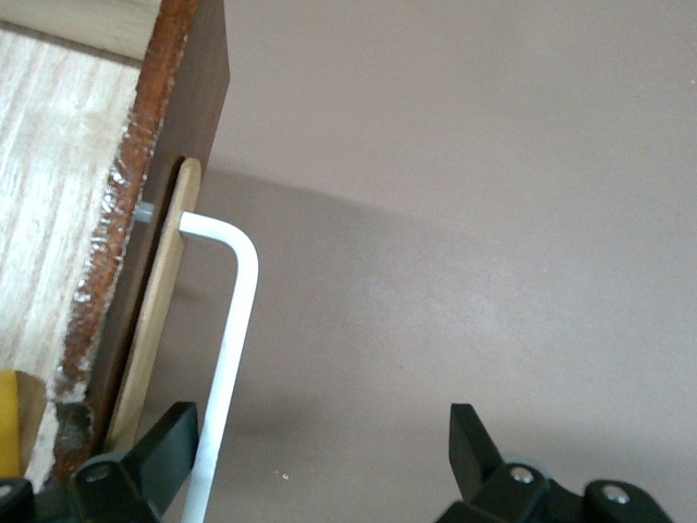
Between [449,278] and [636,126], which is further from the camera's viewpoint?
[636,126]

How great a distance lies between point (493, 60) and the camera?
13.66 inches

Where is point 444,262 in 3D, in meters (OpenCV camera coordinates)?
(0.069, -0.003, 0.315)

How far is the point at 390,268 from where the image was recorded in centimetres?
30.8

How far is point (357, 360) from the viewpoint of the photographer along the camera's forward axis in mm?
295

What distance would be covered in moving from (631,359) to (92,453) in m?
0.359

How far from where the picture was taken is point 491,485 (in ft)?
0.330

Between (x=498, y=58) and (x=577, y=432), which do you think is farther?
(x=498, y=58)

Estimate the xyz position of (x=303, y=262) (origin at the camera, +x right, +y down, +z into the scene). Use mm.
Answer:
(-34, -3, 299)

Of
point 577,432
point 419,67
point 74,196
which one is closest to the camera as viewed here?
point 74,196

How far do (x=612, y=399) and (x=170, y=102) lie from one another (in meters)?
0.353

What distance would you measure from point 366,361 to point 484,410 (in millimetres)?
93

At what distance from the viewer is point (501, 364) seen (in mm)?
309

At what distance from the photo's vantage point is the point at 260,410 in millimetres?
280

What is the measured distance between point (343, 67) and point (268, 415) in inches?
10.35

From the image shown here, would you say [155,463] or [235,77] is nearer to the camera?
[155,463]

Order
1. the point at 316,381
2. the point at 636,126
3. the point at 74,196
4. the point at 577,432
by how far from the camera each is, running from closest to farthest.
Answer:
the point at 74,196, the point at 316,381, the point at 577,432, the point at 636,126

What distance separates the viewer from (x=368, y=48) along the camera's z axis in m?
0.332

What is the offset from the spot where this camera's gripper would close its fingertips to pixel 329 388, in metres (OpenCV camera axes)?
(-0.005, 0.021, 0.125)

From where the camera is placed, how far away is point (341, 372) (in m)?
0.292

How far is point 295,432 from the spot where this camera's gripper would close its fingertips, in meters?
0.130

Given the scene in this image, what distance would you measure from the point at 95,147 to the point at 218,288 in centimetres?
12.8

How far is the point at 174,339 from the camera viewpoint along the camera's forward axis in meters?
0.278

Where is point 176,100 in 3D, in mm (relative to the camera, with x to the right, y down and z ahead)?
(-49, -46, 116)

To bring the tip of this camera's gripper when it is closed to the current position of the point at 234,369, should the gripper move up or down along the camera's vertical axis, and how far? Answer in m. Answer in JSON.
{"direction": "up", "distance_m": 0.030}

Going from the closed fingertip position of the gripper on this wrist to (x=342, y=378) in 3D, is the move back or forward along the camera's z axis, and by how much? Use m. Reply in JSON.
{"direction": "forward", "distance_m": 0.127}

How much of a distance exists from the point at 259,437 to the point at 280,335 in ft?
0.223
